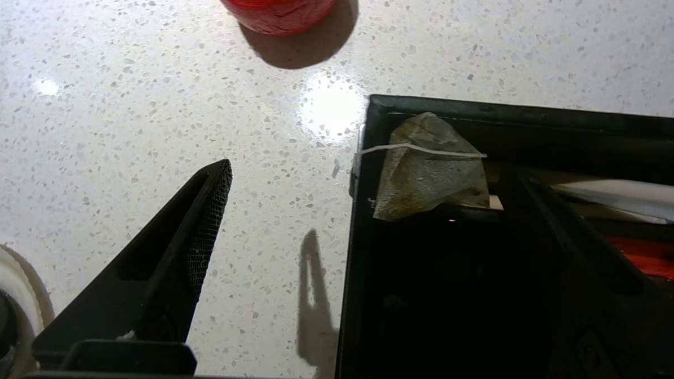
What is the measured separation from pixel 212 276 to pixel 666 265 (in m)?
0.228

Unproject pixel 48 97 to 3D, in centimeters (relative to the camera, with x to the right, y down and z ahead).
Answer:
(-19.3, -6.2, 24.2)

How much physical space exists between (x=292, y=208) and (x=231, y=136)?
0.059 metres

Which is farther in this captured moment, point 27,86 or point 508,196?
point 27,86

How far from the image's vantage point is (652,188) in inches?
5.68

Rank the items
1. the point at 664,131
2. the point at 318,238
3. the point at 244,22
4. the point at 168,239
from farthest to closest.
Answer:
the point at 318,238 → the point at 244,22 → the point at 664,131 → the point at 168,239

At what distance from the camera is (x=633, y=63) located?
8.12 inches

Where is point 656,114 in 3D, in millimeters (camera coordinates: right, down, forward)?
(182, -43, 205)

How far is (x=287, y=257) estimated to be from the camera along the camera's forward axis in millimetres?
224

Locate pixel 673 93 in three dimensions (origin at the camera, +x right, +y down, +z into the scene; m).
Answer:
(0.191, -0.054, 0.204)

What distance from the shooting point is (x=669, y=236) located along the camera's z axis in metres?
0.141

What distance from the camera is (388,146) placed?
0.408 feet

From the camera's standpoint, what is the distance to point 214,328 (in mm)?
229

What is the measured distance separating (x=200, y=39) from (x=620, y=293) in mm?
242

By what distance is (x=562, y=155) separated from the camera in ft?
0.467

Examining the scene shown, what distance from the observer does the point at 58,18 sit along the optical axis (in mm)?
239

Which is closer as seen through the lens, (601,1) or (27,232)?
(601,1)

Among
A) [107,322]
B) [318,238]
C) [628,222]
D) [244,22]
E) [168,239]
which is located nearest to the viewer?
[107,322]

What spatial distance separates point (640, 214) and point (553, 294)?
0.319 ft

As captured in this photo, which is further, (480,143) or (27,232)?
(27,232)

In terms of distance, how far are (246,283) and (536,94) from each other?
208mm

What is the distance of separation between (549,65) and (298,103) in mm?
150

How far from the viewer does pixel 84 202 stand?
0.787 ft
